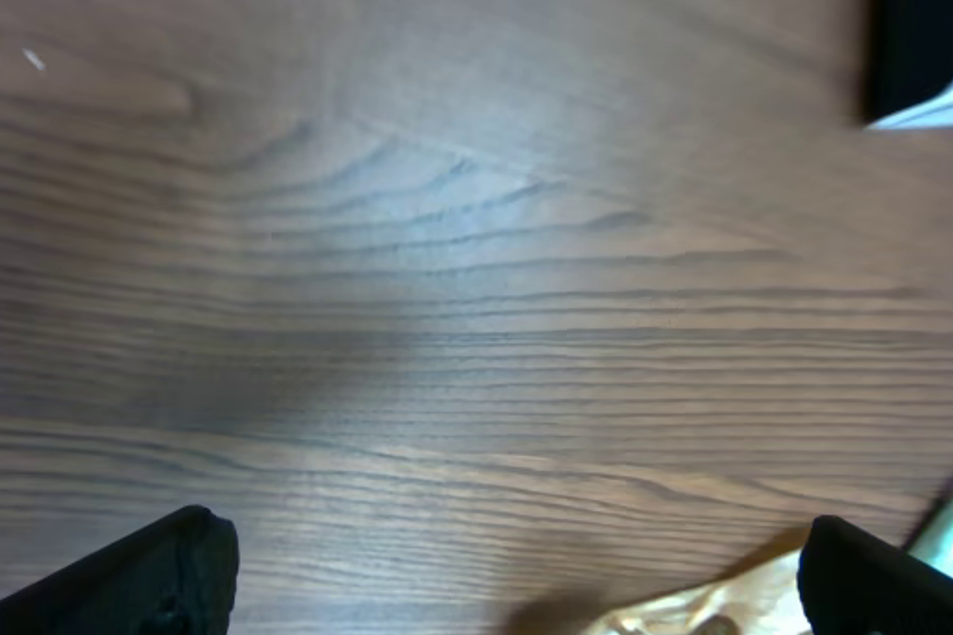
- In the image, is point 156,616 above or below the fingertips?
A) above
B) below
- B
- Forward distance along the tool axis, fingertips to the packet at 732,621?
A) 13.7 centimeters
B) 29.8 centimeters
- A
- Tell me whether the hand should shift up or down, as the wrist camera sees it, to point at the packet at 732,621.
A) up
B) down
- B
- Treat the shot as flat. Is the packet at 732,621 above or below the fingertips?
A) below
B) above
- A
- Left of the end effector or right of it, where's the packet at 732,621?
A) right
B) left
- A
